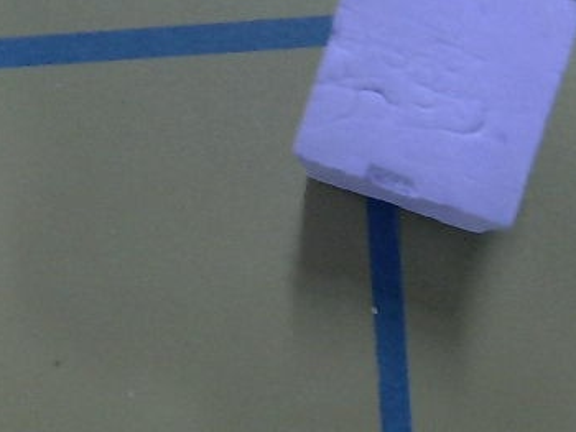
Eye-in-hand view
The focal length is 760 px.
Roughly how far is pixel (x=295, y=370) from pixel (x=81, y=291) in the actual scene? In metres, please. around 0.078 metres
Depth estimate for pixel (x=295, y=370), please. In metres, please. around 0.255 metres
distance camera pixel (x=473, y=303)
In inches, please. around 9.8 inches
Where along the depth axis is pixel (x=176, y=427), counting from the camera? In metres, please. around 0.258 metres
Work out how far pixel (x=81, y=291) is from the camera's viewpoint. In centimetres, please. around 26.3 centimetres
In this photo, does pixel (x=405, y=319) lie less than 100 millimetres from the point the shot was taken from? no
